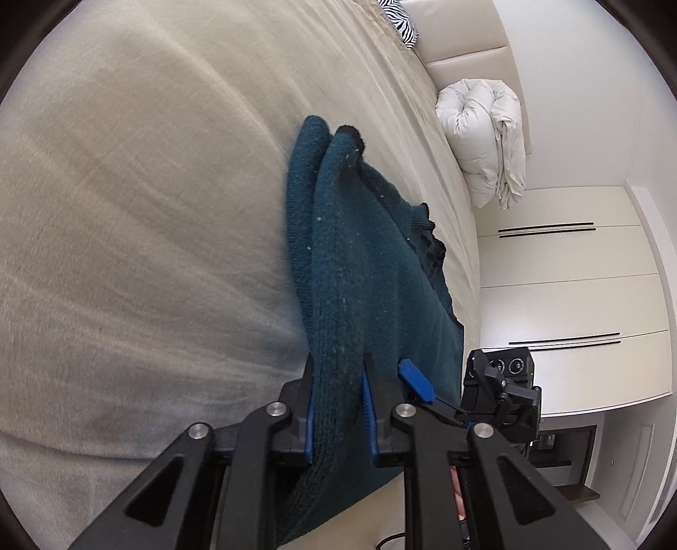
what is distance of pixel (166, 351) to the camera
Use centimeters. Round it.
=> approx. 7 cm
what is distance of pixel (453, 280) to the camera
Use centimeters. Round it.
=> approx. 49 cm
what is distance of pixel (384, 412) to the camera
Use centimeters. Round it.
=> approx. 8 cm
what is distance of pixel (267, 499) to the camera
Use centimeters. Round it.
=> approx. 4 cm
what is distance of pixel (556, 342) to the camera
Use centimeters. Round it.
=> approx. 124 cm
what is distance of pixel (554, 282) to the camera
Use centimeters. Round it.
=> approx. 137 cm
